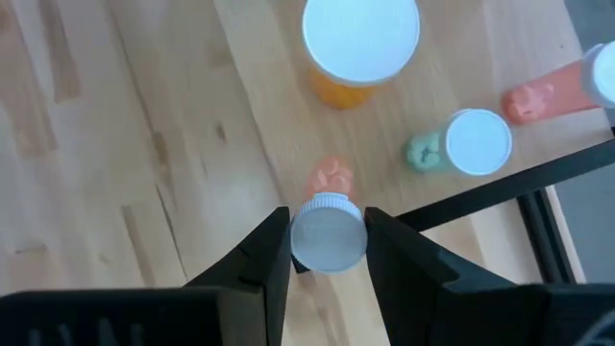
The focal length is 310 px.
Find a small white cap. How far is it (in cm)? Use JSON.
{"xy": [599, 59], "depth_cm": 12.3}
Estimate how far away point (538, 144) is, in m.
0.183
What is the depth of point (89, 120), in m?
0.339
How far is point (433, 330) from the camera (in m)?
0.061
